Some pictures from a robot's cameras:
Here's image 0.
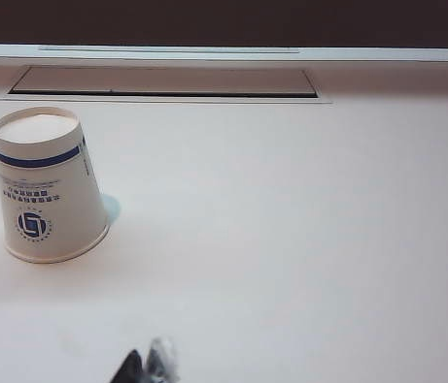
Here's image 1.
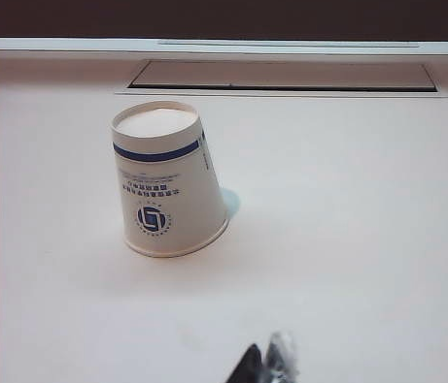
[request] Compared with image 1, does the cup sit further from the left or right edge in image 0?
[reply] right
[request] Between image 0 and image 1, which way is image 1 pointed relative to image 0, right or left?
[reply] left
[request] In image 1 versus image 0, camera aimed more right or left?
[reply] left
